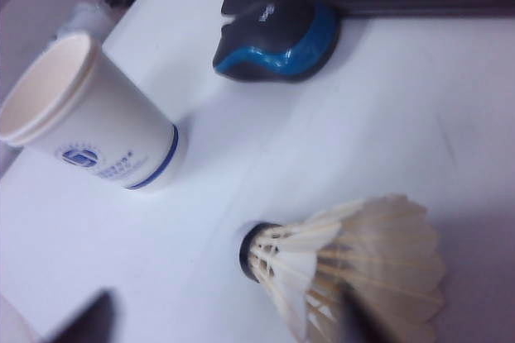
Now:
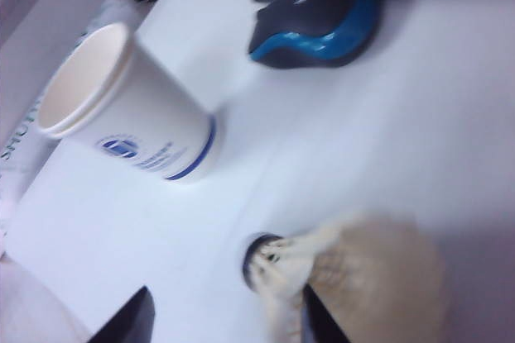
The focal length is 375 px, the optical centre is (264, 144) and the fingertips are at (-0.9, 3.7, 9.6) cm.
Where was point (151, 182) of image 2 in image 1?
[112, 190]
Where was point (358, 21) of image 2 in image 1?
[316, 39]
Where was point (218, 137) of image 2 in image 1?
[180, 146]
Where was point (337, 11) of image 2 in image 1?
[296, 29]
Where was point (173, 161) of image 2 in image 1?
[134, 171]
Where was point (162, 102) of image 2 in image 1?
[124, 112]
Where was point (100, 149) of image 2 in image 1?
[60, 158]
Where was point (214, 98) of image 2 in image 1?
[179, 109]
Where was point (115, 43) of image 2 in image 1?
[78, 55]
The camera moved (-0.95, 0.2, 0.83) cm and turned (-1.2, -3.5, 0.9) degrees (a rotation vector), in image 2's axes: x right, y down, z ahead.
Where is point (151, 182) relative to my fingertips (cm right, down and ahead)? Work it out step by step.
Same point in image 1: (112, 190)
Lens distortion: small, but the shift is too small to rely on once the turn is undone
Depth ≈ 28.6 cm
Right of the camera = (x - centre x) * depth / focal length = (151 - 264) * 28.6 / 375 = -8.6 cm
Down from the camera = (y - centre y) * depth / focal length = (182 - 144) * 28.6 / 375 = 2.9 cm
Offset = (right, down, depth) - fingertips = (-8.6, 2.9, 28.6) - (-0.9, 3.7, 9.6) = (-7.7, -0.8, 19.0) cm
Between the fingers? no
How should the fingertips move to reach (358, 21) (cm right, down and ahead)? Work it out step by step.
Same point in image 1: (316, 39)
Lens distortion: small
Without the rotation = (316, 39) rotated by (1.2, 3.5, -0.9) degrees = (338, 28)
Disparity in x = 338 - 358 = -20 px
Pixels from centre = 338 - 264 = 74 px
Depth = (focal length * move right - pixels from centre * move ahead) / disparity = (375 * (-0.95) - 74 * 0.83) / (-20) = (-356.25 - 61.42) / (-20) = -417.67 / (-20) = 20.9 cm
Right of the camera = (x - centre x) * depth / focal length = (358 - 264) * 20.9 / 375 = 5.2 cm
Down from the camera = (y - centre y) * depth / focal length = (21 - 144) * 20.9 / 375 = -6.9 cm
Offset = (right, down, depth) - fingertips = (5.2, -6.9, 20.9) - (-0.9, 3.7, 9.6) = (6.1, -10.6, 11.3) cm
Between the fingers? no
